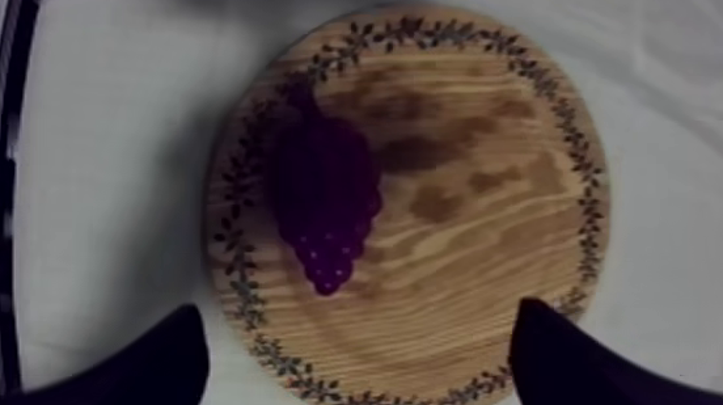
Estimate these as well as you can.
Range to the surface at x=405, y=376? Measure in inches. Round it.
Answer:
14 inches
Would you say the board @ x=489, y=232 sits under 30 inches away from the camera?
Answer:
Yes
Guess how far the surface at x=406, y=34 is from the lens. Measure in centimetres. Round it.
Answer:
32 centimetres
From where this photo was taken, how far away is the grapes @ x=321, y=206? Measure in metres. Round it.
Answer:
0.29 metres
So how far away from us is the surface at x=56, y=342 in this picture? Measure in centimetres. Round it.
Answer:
30 centimetres
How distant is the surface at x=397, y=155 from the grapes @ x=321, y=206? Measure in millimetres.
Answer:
77 millimetres
